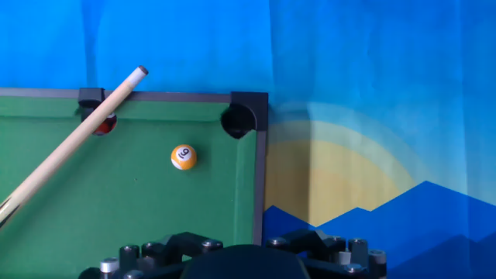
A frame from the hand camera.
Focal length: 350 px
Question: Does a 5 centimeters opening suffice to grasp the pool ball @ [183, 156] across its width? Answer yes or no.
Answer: yes

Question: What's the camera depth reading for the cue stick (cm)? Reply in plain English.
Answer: Estimated at 33.7 centimeters.

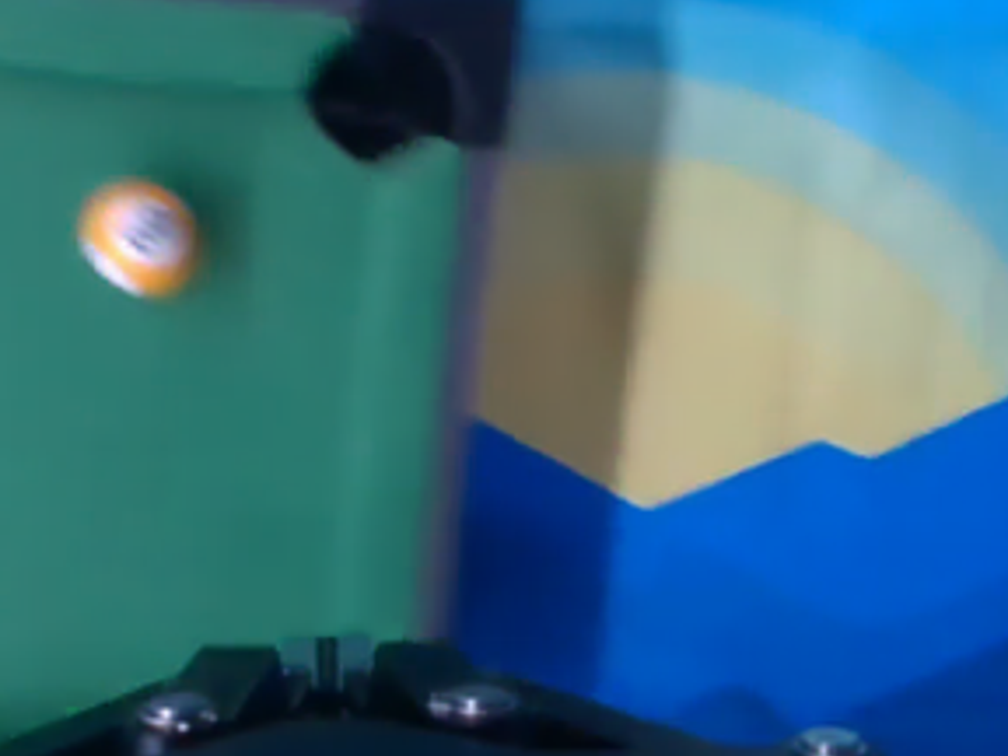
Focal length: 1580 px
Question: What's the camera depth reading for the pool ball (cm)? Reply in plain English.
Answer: Estimated at 36.1 centimeters.

